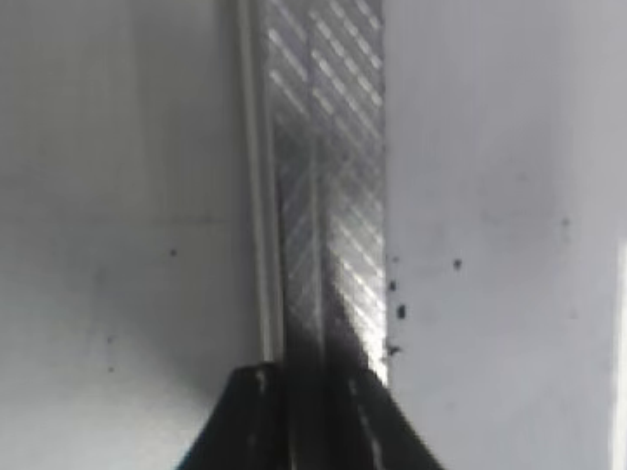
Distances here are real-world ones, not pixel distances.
1. What distance separates pixel column 483, row 23 from pixel column 412, row 219?
~0.029 metres
2. What distance separates pixel column 402, row 351 from pixel column 407, row 382?
~0.005 metres
3. What distance separates pixel column 259, row 359 from pixel column 594, row 456?
~0.061 metres
4. Give me the depth of pixel column 412, row 219.
~0.123 metres
5. What depth does the camera see pixel column 483, row 23 at?
~0.118 metres
6. From this vantage point, how far off is pixel column 259, row 359?
~0.126 metres
7. what is distance of pixel column 407, row 382 to the camera
~0.131 metres
8. What's the z-distance of pixel column 594, row 456 from the camera?
~0.146 metres
